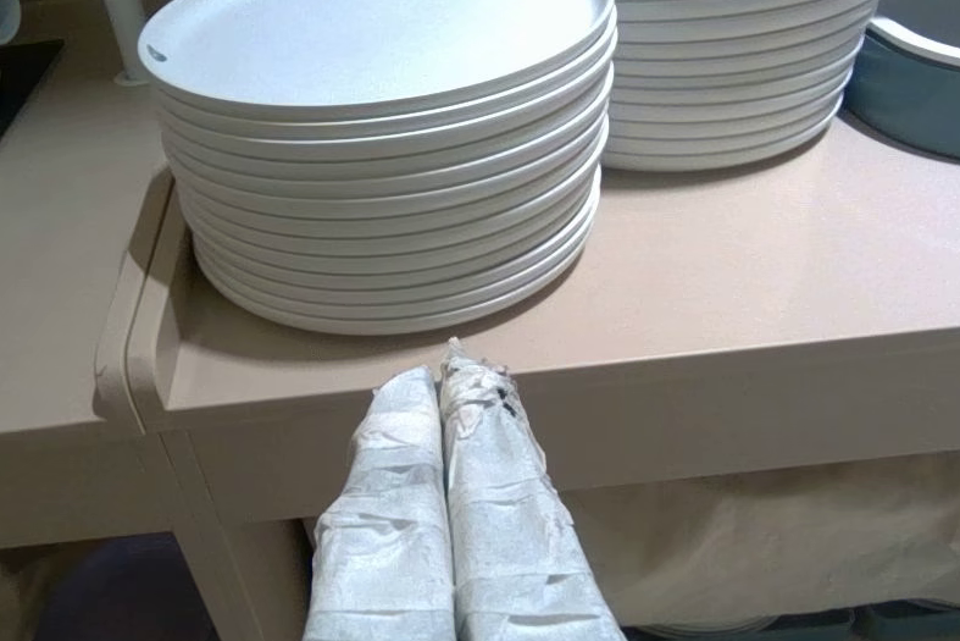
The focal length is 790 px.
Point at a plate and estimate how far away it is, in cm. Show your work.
Position in the image: (265, 50)
Endpoints: (139, 53), (578, 53)
Span in the image = 578 - 139 = 439 px
Real span ≈ 20.2 cm
Distance = focal length × real span / span in the image = 790 × 20.2 / 439 = 36.4 cm
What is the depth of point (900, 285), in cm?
39.1
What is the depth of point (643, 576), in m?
0.640
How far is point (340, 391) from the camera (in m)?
0.375
